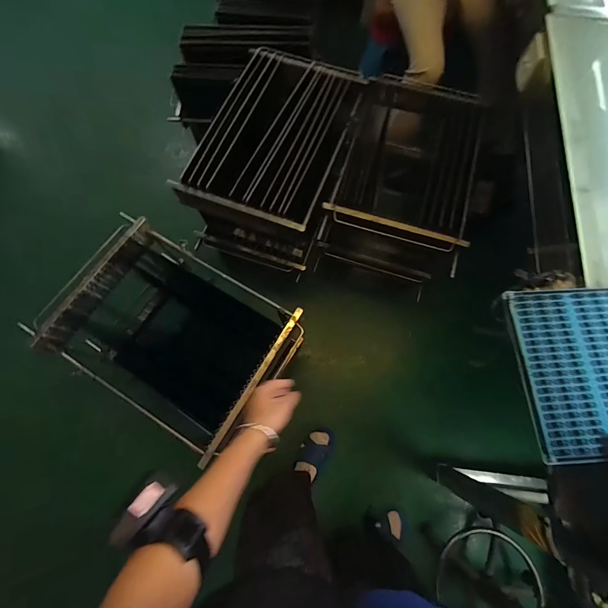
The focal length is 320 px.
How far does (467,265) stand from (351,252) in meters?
0.40

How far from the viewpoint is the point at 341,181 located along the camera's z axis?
98.4 cm

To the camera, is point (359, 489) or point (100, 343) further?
point (359, 489)

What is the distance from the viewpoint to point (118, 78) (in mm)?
1222

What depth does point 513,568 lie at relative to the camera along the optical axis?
44.02 inches

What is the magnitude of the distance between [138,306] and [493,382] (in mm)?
1171

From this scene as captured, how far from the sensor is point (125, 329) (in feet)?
3.27

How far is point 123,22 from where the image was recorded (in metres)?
1.17

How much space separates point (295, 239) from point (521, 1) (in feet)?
3.29

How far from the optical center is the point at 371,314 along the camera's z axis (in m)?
1.24

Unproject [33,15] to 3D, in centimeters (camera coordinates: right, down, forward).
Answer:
(-86.9, -93.1, 106.2)

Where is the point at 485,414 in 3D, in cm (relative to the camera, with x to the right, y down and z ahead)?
(60.0, 36.4, 101.9)

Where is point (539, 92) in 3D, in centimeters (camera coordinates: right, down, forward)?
(57.5, -51.4, 74.6)

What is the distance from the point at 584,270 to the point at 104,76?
1575mm

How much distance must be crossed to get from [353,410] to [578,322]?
89.7 cm

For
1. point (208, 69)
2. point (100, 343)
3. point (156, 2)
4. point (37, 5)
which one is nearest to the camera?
point (100, 343)

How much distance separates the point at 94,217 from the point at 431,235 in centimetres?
125.9

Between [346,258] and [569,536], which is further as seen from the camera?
[346,258]

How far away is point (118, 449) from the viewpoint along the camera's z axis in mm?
1137

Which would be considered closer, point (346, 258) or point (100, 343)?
point (100, 343)

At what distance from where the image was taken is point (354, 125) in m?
1.05

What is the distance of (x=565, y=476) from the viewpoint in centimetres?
48.1

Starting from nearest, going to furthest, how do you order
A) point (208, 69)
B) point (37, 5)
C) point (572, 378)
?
point (572, 378) → point (37, 5) → point (208, 69)
